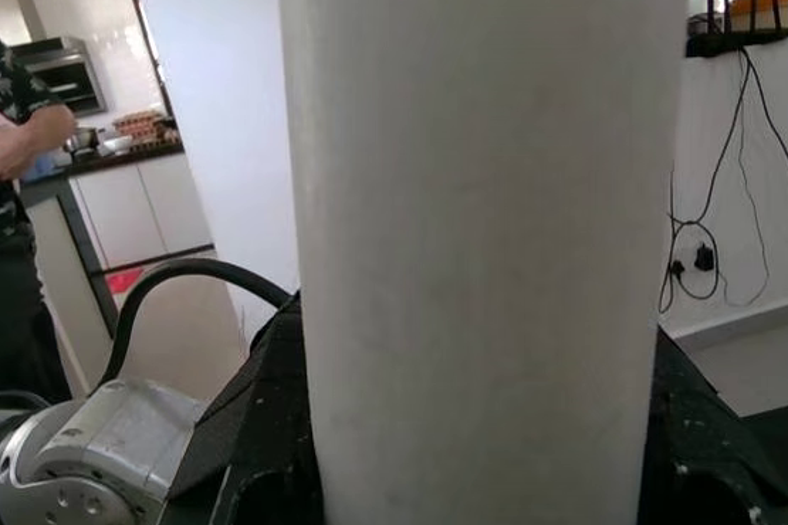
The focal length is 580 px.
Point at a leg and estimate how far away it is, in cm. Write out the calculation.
Pixel: (483, 226)
Edge pixels: (298, 239), (665, 239)
Size in pixels = 665 - 298 = 367 px
Real size: about 3.7 cm
Distance from the camera = focal length * real size / size in pixels = 580 * 3.7 / 367 = 5.8 cm
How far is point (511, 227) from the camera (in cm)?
5.4
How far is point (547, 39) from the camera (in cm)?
5.3
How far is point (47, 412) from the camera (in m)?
0.238
